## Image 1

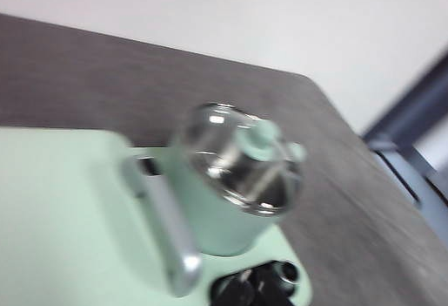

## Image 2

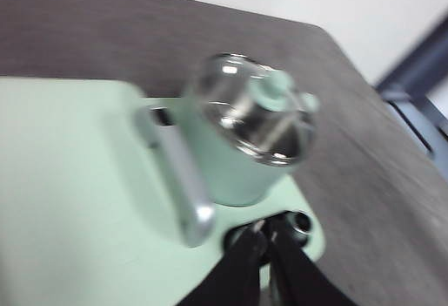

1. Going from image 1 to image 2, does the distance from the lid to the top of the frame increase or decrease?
decrease
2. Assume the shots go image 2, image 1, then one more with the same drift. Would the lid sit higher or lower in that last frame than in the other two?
lower
